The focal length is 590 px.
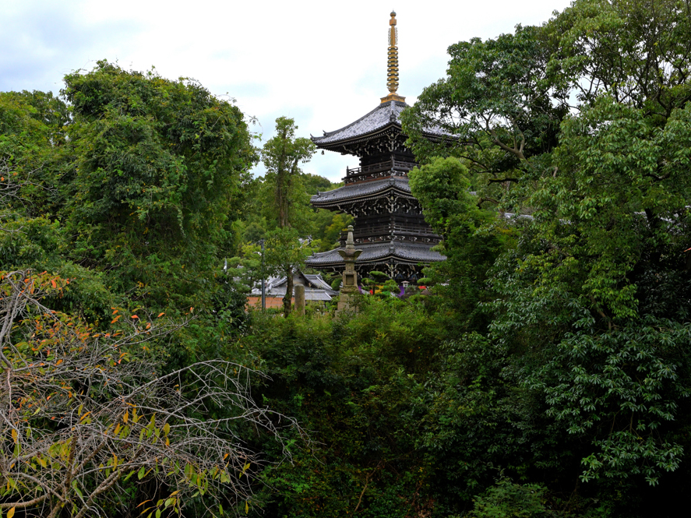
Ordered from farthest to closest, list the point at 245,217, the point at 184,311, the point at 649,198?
the point at 245,217 > the point at 184,311 > the point at 649,198

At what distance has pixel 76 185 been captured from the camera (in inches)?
397

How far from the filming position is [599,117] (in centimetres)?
862

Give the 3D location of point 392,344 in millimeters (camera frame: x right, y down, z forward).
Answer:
(1030, 1894, 13113)

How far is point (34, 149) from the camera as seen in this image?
34.0ft

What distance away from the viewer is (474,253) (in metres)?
12.8

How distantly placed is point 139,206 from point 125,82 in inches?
109

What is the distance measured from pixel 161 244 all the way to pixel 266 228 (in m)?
14.0

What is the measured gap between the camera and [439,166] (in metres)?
12.8

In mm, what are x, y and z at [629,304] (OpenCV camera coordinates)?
(3973, 643, 8400)

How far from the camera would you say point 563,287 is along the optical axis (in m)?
8.73

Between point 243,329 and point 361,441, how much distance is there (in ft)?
9.90

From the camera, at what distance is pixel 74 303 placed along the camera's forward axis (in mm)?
8199

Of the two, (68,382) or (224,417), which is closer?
(68,382)

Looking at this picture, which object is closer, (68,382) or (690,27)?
(68,382)

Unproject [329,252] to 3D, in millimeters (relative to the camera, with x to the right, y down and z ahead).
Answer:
(-722, -272, 25898)

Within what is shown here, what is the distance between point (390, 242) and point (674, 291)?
14188 mm

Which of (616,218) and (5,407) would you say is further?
(616,218)

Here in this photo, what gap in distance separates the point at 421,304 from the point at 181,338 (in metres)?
7.92

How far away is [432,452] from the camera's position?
1008cm

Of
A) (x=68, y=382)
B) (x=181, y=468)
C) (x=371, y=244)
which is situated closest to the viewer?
(x=181, y=468)

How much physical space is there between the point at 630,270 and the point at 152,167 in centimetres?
761

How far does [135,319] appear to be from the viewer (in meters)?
8.12
